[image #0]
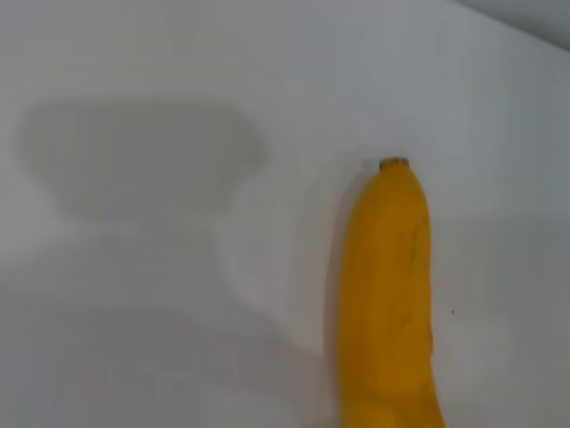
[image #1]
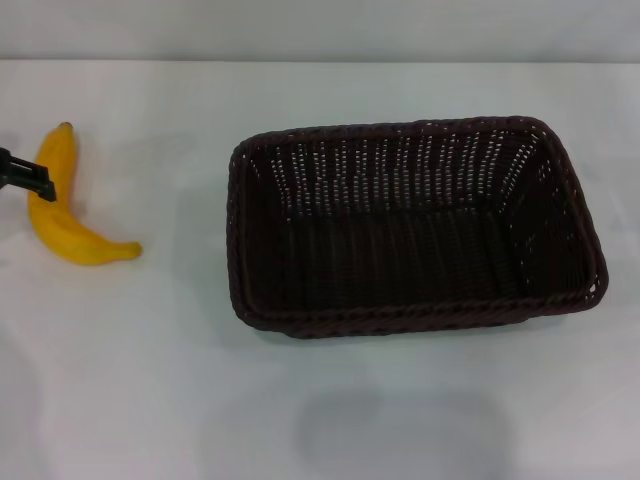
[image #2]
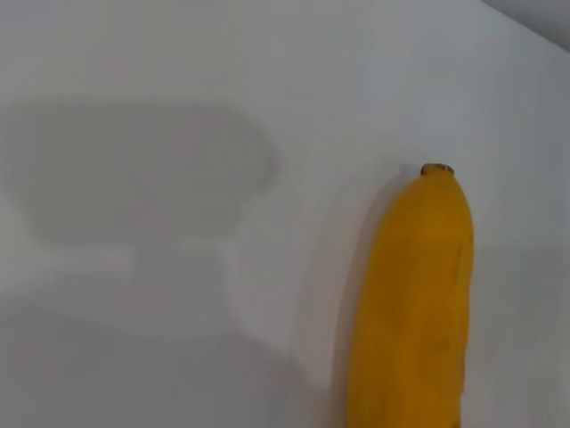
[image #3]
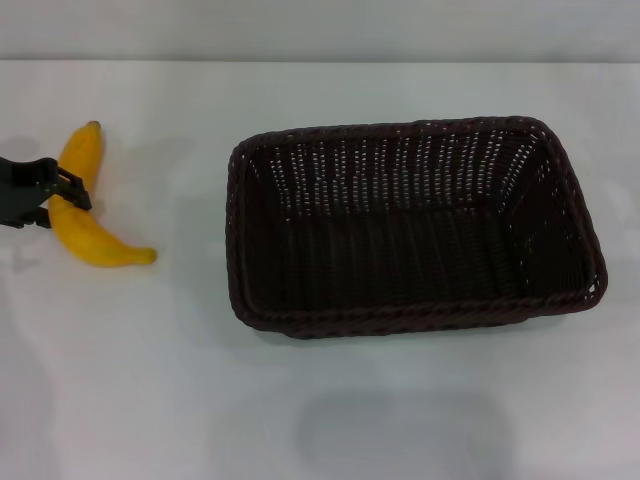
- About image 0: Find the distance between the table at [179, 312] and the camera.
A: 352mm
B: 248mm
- B
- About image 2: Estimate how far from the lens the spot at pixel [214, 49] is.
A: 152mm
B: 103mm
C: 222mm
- C
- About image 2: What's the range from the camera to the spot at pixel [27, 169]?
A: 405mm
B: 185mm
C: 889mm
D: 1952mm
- B
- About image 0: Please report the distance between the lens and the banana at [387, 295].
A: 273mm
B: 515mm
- A
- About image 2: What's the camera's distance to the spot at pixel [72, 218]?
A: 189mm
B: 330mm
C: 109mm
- A
